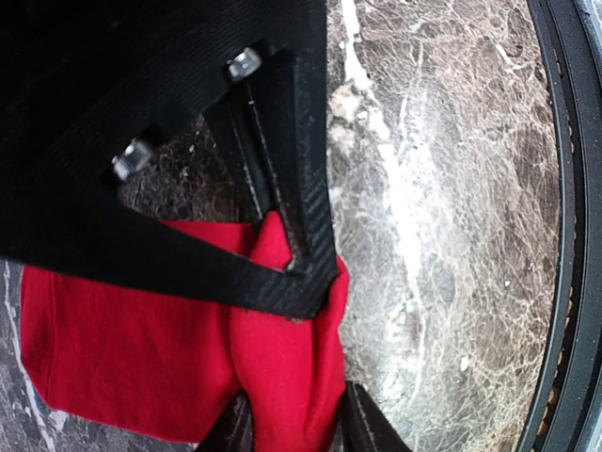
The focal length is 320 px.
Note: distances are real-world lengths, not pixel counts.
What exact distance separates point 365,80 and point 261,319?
0.295ft

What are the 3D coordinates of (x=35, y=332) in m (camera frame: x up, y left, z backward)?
(-0.043, 0.105, -0.098)

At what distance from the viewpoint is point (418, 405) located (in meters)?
0.099

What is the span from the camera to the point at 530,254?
0.338 ft

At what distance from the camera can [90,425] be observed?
0.327 ft

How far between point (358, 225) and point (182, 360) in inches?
2.89

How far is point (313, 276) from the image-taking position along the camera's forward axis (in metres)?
0.078

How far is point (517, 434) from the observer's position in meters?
0.097

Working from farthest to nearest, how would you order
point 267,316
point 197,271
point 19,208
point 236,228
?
point 236,228, point 267,316, point 197,271, point 19,208

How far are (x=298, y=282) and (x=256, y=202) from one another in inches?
0.89

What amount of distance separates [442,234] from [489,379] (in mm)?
61

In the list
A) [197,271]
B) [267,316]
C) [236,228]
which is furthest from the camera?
[236,228]

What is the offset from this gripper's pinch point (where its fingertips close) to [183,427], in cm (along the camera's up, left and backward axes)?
(-1.8, 4.1, -0.4)

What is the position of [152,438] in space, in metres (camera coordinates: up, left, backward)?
(-0.082, 0.055, -0.099)

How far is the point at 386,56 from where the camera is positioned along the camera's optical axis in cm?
11.0

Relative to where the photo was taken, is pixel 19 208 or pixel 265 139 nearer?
pixel 19 208

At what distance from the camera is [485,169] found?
106 mm

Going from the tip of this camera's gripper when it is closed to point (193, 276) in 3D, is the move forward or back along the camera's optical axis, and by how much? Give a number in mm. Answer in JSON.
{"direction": "back", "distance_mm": 40}

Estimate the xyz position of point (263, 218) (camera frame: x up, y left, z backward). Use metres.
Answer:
(0.002, 0.008, -0.082)

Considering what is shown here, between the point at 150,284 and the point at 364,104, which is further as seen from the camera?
the point at 364,104

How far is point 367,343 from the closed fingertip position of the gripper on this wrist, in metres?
0.028

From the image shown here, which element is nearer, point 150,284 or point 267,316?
point 150,284

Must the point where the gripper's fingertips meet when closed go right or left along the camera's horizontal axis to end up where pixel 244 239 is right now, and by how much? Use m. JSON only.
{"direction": "left", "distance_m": 0.017}

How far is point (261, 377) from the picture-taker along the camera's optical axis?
0.075 meters

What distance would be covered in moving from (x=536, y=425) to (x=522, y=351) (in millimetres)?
42

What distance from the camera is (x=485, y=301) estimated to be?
0.335 ft

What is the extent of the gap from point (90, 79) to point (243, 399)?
7.9 centimetres
